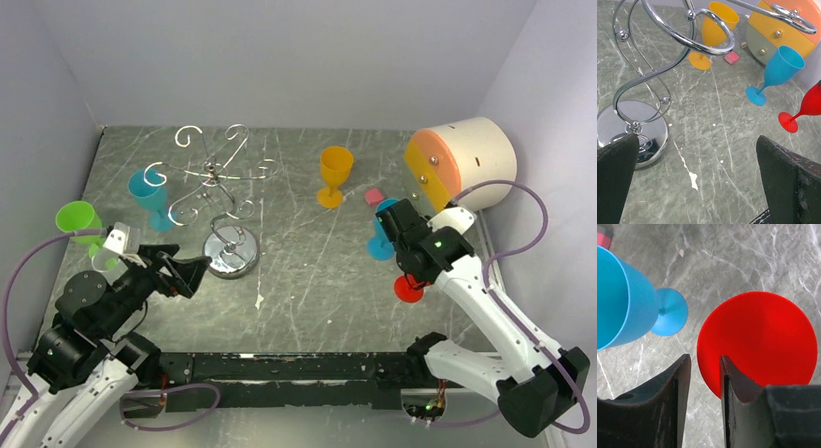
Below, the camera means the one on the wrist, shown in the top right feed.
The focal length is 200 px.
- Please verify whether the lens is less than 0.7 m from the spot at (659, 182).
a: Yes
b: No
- a
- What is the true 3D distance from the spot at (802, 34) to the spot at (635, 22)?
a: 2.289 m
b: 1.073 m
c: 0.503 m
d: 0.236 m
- c
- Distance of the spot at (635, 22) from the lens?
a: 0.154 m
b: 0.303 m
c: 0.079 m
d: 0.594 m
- d
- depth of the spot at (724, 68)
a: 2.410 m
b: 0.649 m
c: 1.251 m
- b
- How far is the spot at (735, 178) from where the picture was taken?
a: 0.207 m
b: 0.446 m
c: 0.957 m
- b
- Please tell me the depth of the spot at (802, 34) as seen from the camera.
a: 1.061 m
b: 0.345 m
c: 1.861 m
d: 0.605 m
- d
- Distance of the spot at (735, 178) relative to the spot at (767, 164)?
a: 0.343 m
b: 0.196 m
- a
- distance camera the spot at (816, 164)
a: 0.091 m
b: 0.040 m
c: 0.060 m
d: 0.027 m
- a
